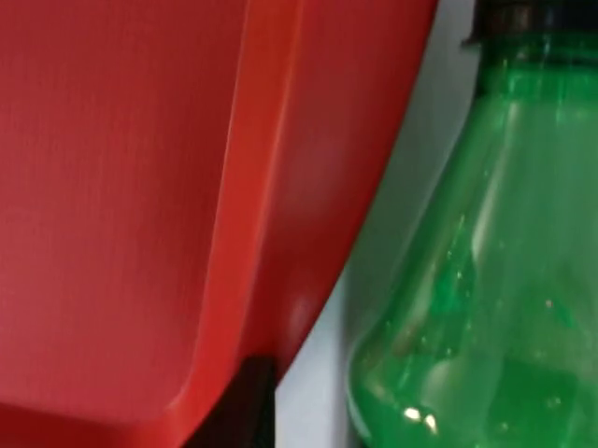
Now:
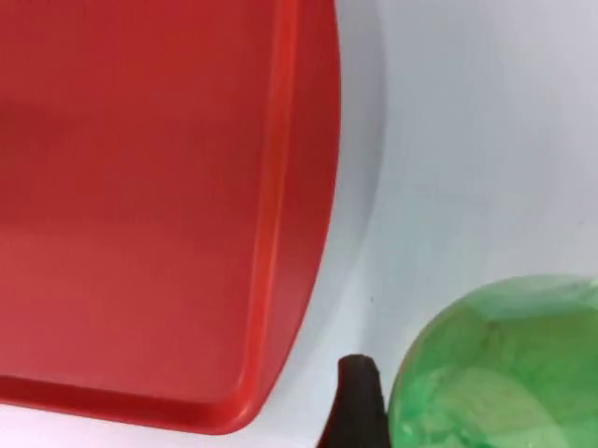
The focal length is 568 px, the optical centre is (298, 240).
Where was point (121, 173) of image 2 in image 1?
out of view
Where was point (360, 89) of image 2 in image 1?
out of view
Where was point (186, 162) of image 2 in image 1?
out of view
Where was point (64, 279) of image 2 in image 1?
out of view
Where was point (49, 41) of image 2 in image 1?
out of view
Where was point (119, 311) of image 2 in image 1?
out of view
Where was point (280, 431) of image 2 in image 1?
out of view
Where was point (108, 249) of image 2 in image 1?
out of view
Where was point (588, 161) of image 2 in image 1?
out of view
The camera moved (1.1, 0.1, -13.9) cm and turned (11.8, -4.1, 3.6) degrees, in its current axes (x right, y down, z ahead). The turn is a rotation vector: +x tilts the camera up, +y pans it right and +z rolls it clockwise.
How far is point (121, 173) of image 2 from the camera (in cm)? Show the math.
In image 1: out of view, so can't triangulate
Depth by eye ~ 28.0 cm
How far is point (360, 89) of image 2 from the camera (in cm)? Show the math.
In image 1: out of view, so can't triangulate
Depth by eye ~ 26.7 cm
